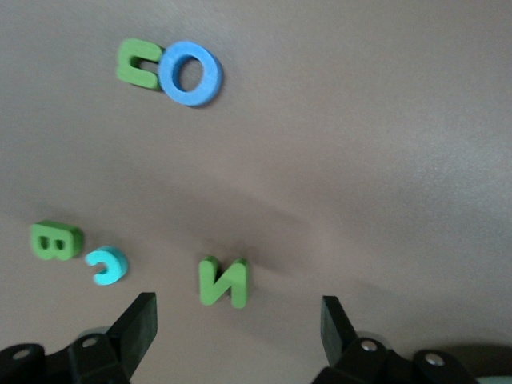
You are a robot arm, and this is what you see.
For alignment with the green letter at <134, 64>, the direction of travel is left.
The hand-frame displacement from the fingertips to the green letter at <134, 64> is 58 mm to the left, 134 mm up and 19 mm forward.
